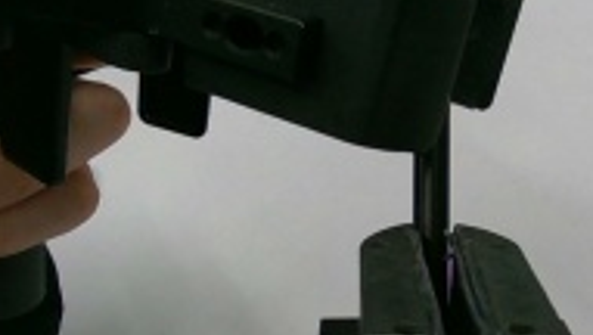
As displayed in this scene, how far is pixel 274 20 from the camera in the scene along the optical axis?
0.314 ft

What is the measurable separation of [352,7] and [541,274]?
204mm

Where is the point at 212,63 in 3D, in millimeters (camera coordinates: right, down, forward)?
(-12, -15, 106)

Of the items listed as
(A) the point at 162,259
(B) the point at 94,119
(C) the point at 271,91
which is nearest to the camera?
(C) the point at 271,91

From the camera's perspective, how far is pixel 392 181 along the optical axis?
1.100 ft

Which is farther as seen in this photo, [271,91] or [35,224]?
[35,224]

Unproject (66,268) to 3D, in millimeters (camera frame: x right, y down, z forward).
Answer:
(-110, 50, 338)

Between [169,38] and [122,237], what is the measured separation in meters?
0.26

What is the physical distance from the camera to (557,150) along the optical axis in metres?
0.32

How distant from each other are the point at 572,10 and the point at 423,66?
1.297 ft

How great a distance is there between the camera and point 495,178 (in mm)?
318

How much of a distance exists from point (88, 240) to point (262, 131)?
0.11m

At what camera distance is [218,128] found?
16.30 inches

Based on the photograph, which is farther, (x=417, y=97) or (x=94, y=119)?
(x=94, y=119)

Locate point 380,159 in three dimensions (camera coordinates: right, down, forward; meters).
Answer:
(0.044, -0.004, 0.353)

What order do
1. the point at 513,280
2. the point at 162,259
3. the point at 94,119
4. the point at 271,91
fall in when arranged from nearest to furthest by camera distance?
1. the point at 513,280
2. the point at 271,91
3. the point at 94,119
4. the point at 162,259

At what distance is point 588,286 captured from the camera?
0.25 metres

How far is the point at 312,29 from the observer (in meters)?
0.10

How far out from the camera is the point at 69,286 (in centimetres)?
32.6

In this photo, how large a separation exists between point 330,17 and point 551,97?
11.87 inches

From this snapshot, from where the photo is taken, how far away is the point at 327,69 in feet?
0.32
